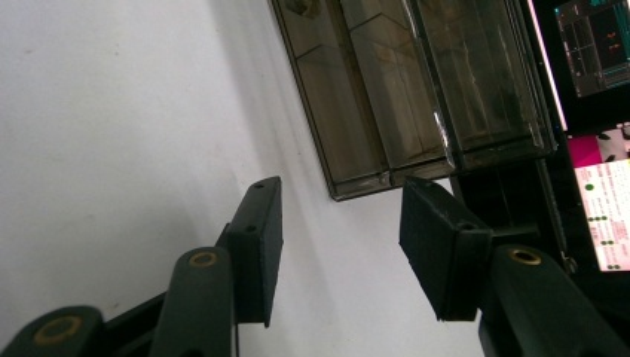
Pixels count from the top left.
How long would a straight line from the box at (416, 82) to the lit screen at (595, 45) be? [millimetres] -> 1101 millimetres.
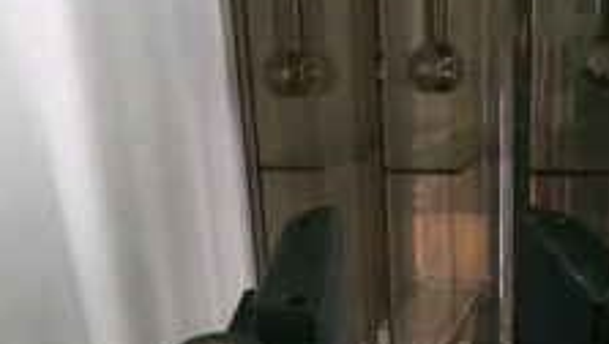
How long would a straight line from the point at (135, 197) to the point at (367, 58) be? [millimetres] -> 58 millimetres.
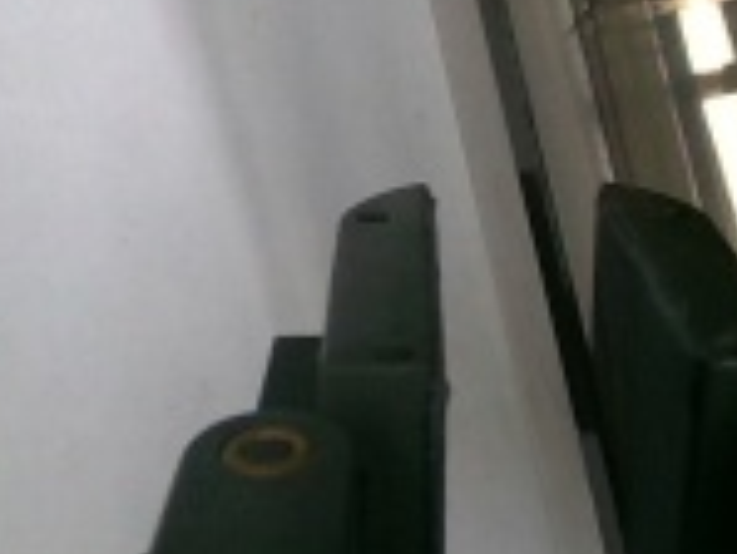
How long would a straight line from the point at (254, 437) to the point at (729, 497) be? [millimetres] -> 34 millimetres.
